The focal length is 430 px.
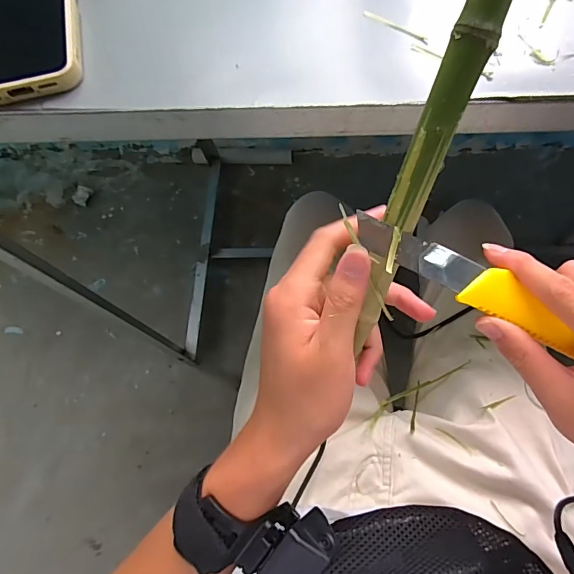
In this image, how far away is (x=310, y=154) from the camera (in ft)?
4.062

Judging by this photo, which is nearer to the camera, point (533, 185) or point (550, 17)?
point (550, 17)

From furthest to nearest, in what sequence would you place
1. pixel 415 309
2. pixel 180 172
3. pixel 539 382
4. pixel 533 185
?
1. pixel 180 172
2. pixel 533 185
3. pixel 415 309
4. pixel 539 382

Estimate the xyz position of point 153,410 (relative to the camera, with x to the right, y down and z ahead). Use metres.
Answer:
(-0.306, 0.290, 1.058)

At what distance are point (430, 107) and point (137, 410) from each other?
1.029m

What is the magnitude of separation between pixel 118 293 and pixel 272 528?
1.017m

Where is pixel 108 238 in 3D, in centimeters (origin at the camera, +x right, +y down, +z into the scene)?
(-48.9, -13.9, 126.3)

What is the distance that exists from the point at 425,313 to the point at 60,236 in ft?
4.100

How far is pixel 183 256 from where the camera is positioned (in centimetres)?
118.4

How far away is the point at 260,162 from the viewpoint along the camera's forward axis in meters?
1.243

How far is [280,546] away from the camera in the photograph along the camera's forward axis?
0.254m

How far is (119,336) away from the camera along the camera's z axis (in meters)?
1.131

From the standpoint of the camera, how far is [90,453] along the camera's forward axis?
3.429 ft

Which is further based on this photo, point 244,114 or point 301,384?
point 244,114

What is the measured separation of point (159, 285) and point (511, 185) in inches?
40.06

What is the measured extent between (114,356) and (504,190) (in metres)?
1.130

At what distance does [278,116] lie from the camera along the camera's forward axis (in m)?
0.290

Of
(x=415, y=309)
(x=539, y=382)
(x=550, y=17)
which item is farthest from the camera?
(x=550, y=17)

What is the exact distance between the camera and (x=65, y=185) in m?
1.312

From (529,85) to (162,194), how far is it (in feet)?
3.786

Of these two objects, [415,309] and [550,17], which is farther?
[550,17]

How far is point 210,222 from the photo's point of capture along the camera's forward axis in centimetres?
118.4

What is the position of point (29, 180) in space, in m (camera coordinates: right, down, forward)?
(-0.723, -0.308, 1.313)
